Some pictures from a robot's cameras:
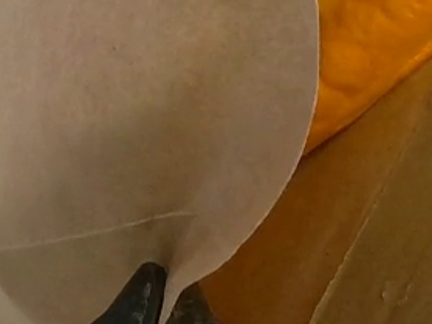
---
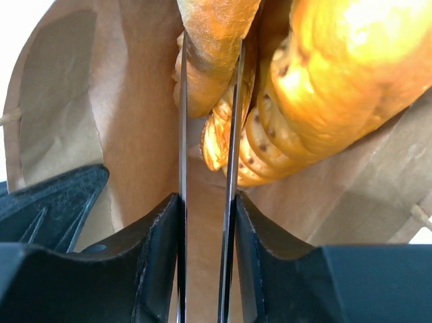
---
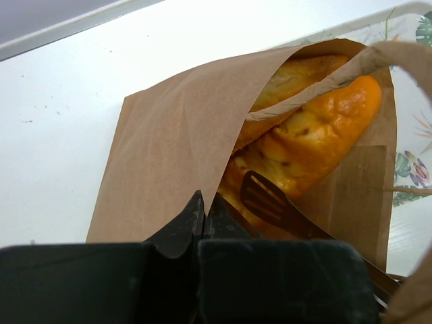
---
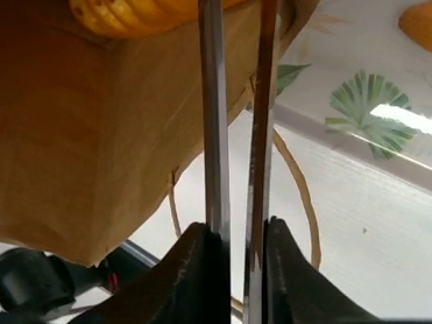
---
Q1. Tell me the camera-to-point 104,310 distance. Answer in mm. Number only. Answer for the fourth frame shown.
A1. 81

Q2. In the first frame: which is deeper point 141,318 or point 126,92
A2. point 126,92

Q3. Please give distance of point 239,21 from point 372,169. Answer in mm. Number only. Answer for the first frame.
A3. 71

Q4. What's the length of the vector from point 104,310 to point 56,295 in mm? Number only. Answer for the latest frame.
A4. 480

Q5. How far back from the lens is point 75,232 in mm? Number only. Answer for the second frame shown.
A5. 166

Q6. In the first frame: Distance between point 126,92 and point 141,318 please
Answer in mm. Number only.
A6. 78

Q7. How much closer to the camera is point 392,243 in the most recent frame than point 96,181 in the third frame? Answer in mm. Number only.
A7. 76

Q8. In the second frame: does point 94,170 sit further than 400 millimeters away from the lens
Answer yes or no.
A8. No.

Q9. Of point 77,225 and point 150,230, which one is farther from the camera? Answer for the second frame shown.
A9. point 77,225

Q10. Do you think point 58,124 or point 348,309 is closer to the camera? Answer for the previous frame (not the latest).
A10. point 348,309

